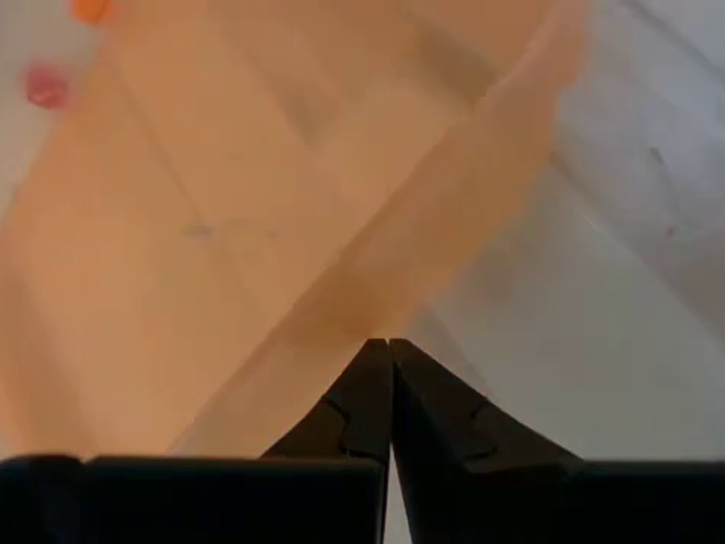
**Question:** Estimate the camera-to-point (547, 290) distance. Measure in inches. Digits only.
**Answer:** 4.6

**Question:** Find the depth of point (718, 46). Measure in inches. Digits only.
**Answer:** 4.1

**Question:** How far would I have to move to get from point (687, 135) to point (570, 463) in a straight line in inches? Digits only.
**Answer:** 3.8

